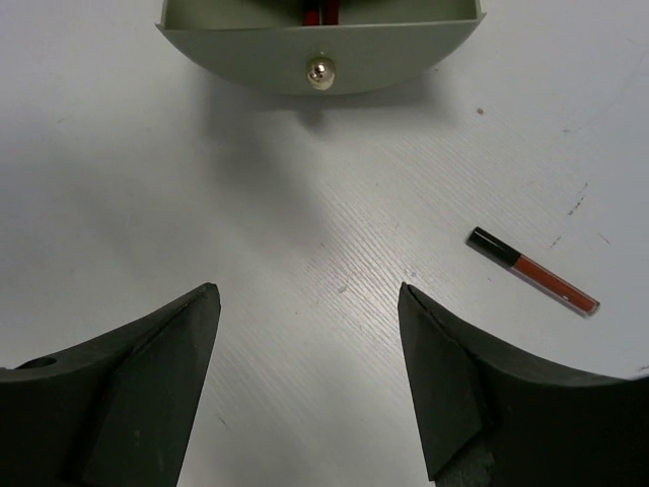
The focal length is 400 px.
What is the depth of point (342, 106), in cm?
35.0
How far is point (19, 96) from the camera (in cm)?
36.7
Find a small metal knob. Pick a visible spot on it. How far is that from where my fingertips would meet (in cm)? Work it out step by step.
Where the fingertips would meet: at (307, 293), depth ≈ 14.9 cm
Small metal knob: at (320, 75), depth ≈ 28.8 cm
Forward = object depth - fingertip depth = 28.8 - 14.9 = 13.9 cm
Right of the fingertips ≈ 0.4 cm
Down from the fingertips ≈ -14.3 cm
Distance = sqrt(forward^2 + right^2 + down^2) = sqrt(13.9^2 + 0.4^2 + (-14.3)^2) = 19.9 cm
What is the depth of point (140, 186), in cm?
33.8
